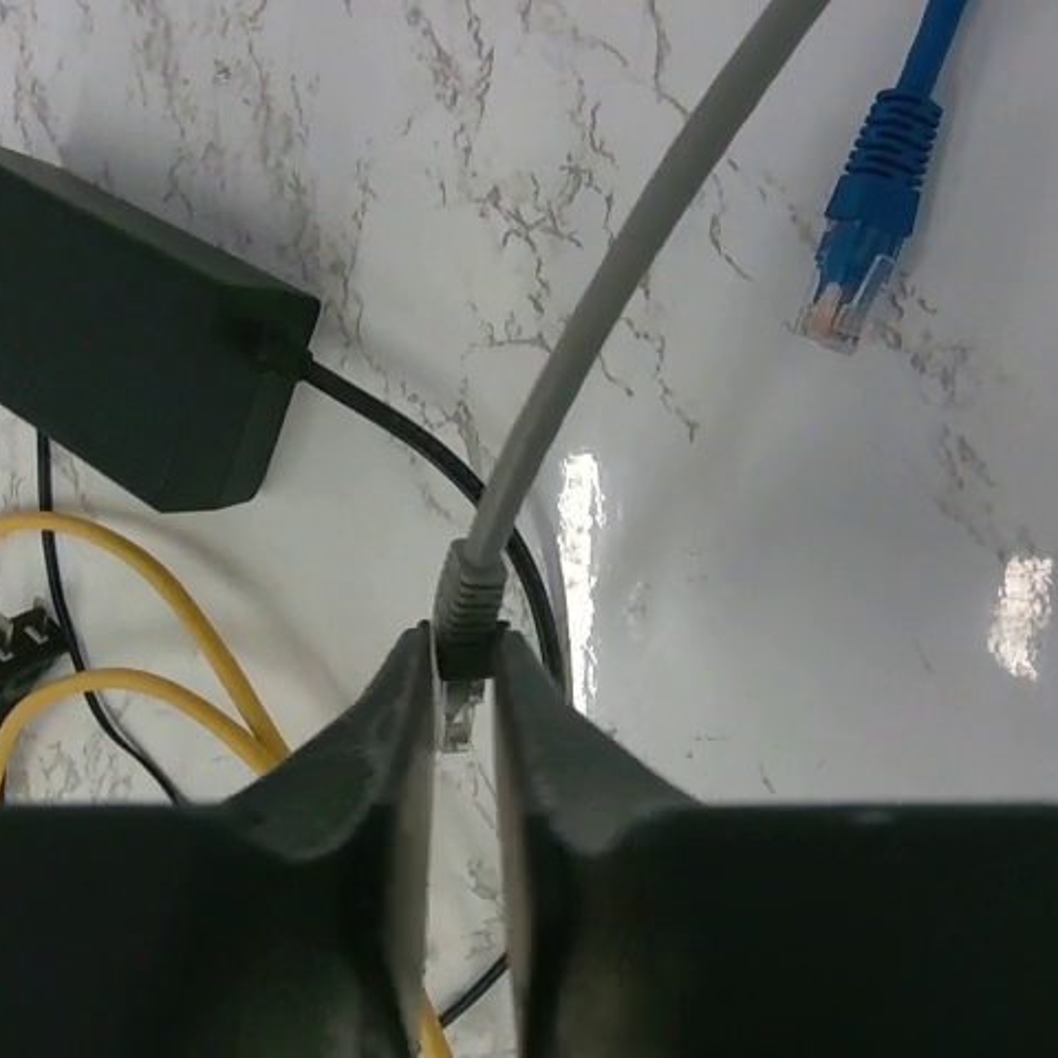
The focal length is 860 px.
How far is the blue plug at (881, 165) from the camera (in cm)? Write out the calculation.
Actual span ≈ 1.4 cm
Opposite edges: (850, 153), (923, 183)
Apparent span = √((923 - 850)² + (183 - 153)²) = 79 px
Distance from the camera = focal length · actual span / apparent span = 860 · 1.4 / 79 = 15.2 cm
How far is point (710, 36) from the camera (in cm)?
16.6
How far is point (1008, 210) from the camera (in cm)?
14.9
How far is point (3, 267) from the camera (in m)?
0.215
